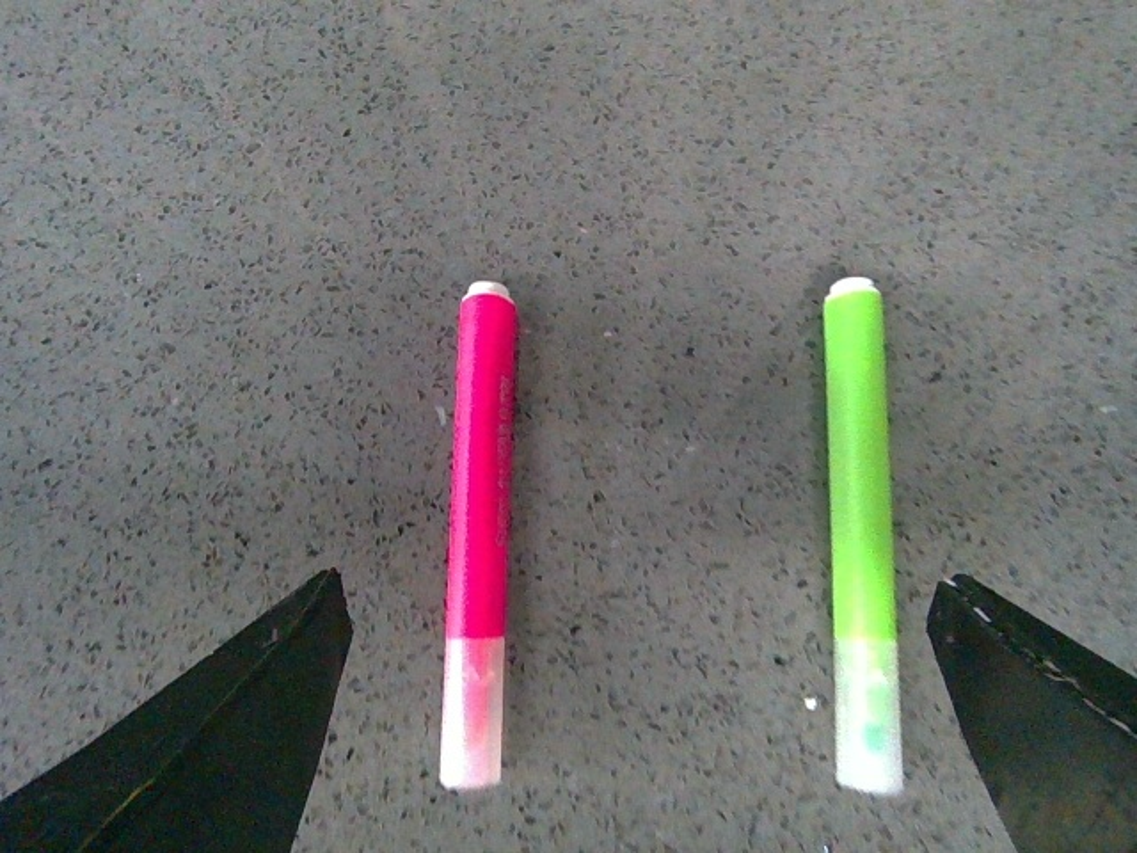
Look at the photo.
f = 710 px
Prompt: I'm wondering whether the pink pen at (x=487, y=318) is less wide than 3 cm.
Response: Yep

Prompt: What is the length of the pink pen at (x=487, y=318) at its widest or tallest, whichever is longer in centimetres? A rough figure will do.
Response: Around 13 cm

